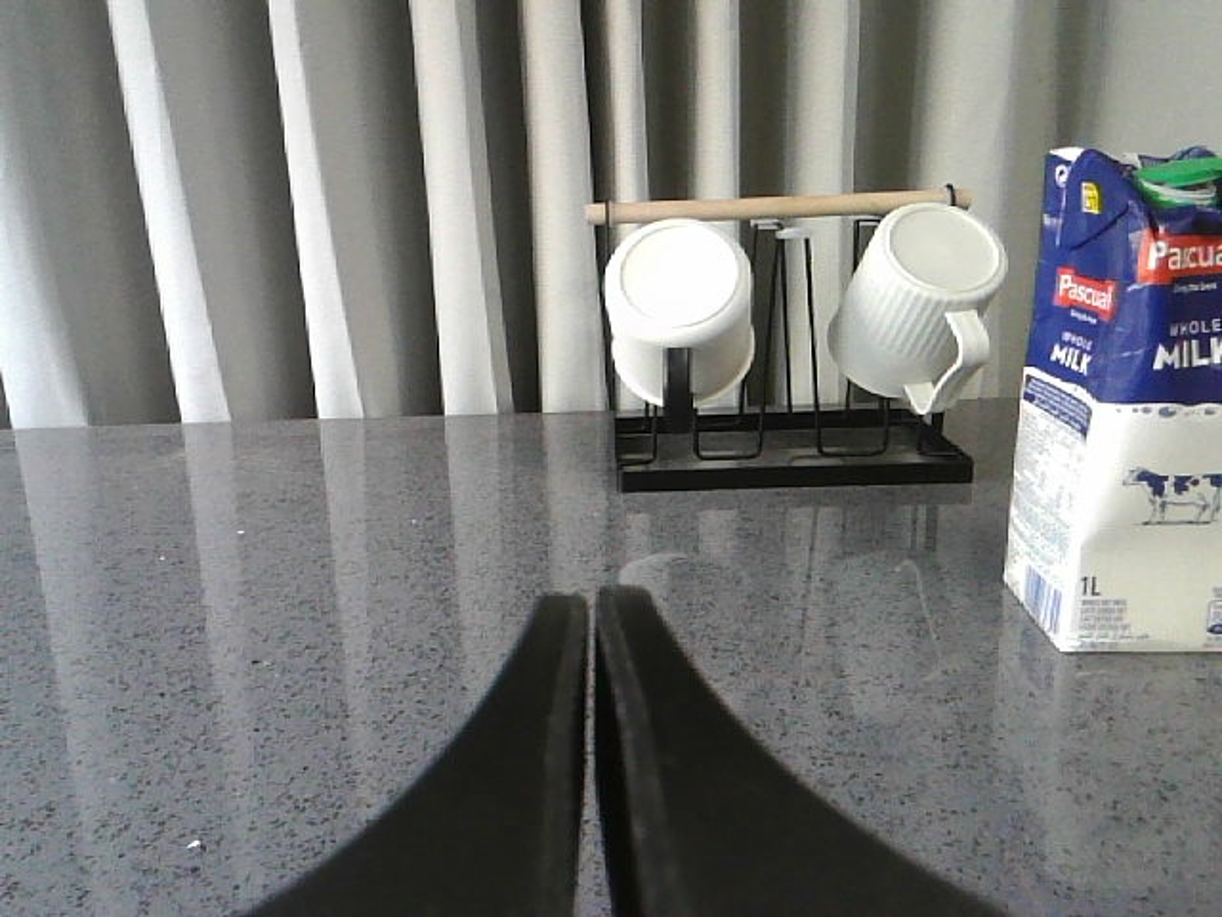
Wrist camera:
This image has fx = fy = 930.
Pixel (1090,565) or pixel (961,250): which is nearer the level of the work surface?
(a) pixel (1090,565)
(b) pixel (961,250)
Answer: a
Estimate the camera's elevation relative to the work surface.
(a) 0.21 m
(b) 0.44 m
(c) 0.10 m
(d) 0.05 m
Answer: a
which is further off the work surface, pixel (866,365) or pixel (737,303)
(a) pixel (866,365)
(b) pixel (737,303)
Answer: b
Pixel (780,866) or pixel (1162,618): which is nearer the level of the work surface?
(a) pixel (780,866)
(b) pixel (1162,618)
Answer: b
